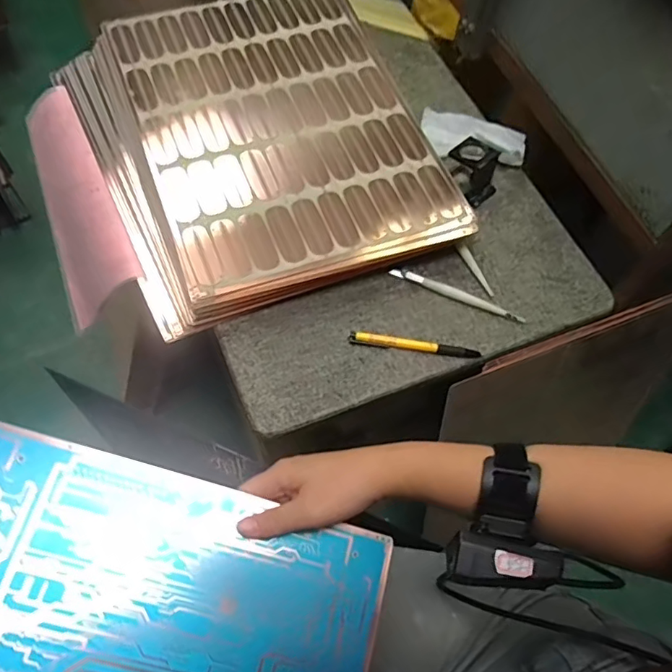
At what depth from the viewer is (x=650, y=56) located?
0.507 metres

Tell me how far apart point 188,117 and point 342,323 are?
11.99 inches

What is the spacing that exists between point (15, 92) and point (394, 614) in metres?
1.780

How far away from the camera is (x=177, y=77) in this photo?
669mm

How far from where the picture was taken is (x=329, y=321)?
55.7 centimetres

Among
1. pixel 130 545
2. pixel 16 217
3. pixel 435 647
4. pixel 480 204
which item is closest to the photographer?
pixel 130 545

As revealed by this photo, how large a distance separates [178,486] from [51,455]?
92mm

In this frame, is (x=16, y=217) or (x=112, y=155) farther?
(x=16, y=217)

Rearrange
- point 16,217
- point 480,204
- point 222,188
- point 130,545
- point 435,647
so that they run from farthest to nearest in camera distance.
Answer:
point 16,217 → point 480,204 → point 222,188 → point 435,647 → point 130,545

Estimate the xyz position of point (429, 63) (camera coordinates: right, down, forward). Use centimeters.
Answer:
(12.0, -34.8, 76.0)

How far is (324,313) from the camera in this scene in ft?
1.841

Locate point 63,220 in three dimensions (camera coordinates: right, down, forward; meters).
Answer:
(-0.343, -0.140, 0.669)

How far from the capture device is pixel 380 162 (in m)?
0.620

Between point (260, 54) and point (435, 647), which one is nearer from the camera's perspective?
point (435, 647)

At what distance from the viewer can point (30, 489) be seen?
13.45 inches

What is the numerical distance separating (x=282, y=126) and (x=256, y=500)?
443 mm

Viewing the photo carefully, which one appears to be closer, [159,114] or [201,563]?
[201,563]

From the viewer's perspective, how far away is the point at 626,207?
55.8 cm

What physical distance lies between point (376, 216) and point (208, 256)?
18.1 centimetres

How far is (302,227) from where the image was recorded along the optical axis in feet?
1.844

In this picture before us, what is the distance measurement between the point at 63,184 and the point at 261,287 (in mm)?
325

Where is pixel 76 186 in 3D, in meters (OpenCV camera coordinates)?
(-0.316, -0.174, 0.652)

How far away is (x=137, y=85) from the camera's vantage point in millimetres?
660
